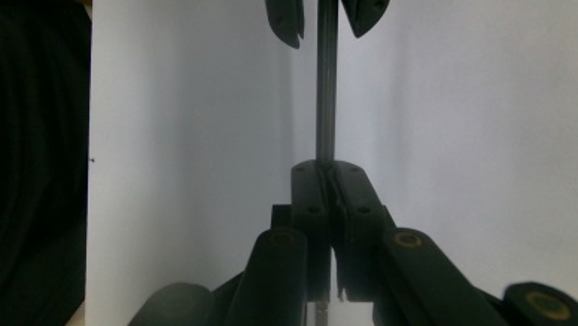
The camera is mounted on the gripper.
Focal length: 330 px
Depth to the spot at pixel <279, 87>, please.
Approx. 15.9 cm.
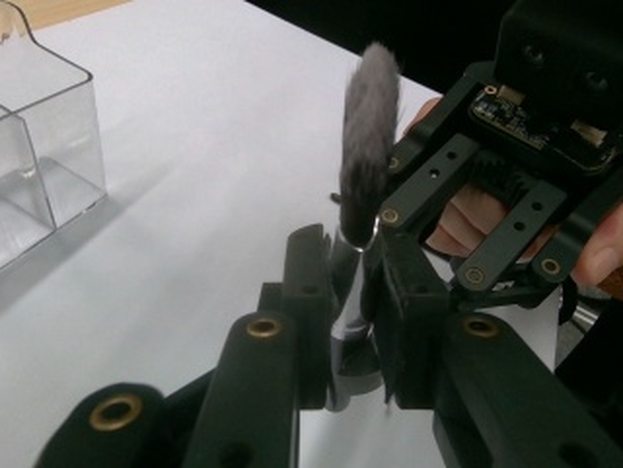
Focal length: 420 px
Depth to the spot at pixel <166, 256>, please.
Approx. 25.6 cm.
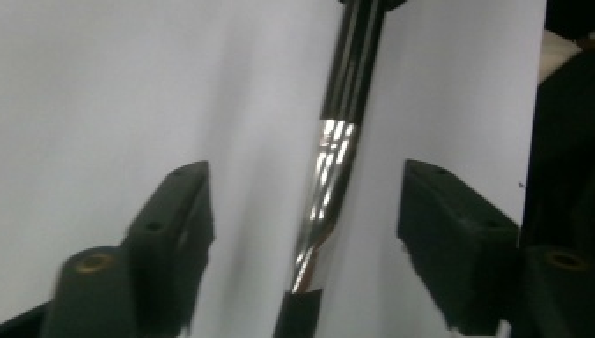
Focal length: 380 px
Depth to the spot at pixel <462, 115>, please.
Approx. 18.2 cm.
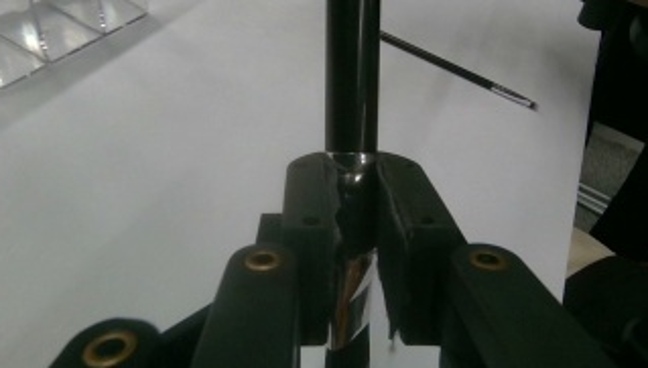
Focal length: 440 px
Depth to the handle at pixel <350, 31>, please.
Approx. 7.9 cm.
